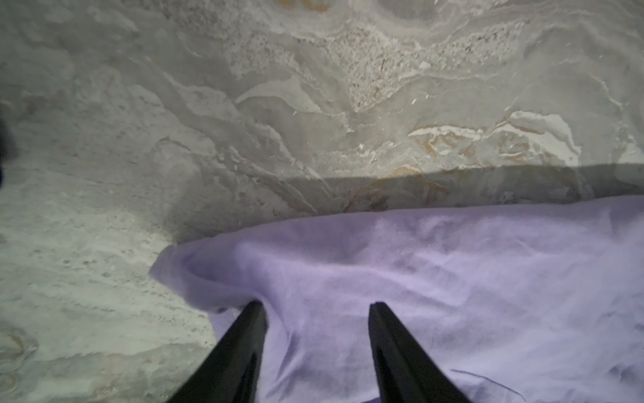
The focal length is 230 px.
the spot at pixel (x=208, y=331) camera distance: 0.136 m
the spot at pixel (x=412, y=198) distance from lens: 0.128 m
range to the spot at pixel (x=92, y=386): 0.136 m
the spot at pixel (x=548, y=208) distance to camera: 0.140 m
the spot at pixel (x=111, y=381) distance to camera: 0.137 m
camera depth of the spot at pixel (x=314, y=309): 0.136 m
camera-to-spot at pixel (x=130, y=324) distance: 0.127 m
